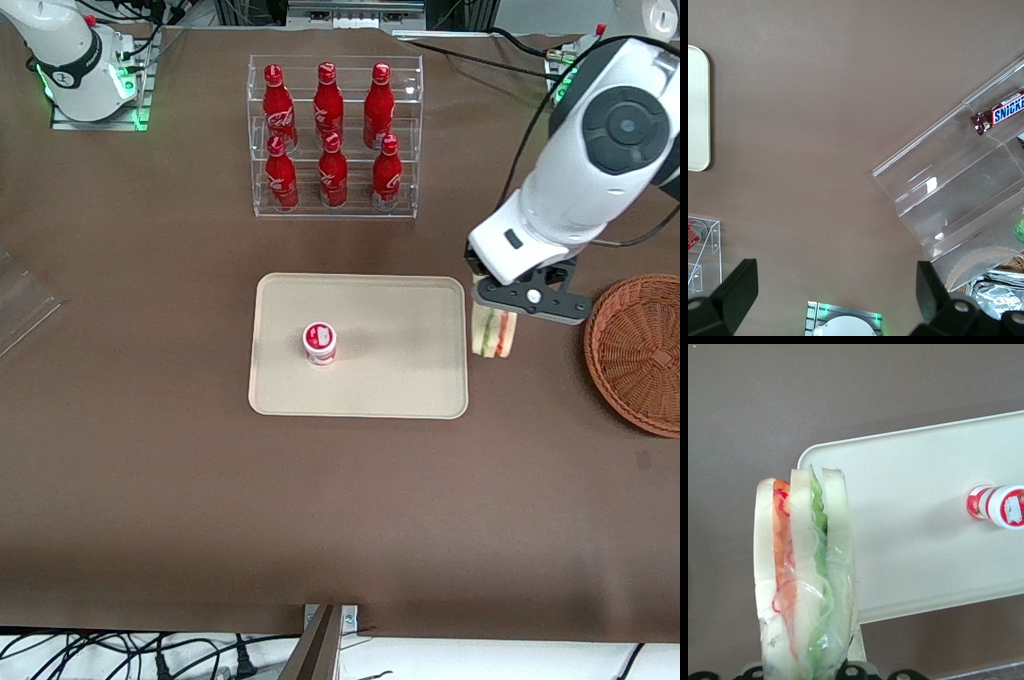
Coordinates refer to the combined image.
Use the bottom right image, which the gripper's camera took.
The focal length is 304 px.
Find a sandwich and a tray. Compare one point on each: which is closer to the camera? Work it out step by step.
Sandwich: pixel (804, 586), depth ≈ 12.0 cm
Tray: pixel (917, 516), depth ≈ 43.1 cm
Comparison: 12.0 < 43.1
Closer to the camera: sandwich
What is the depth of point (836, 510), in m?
0.144
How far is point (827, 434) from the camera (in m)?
0.407
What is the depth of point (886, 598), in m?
0.451
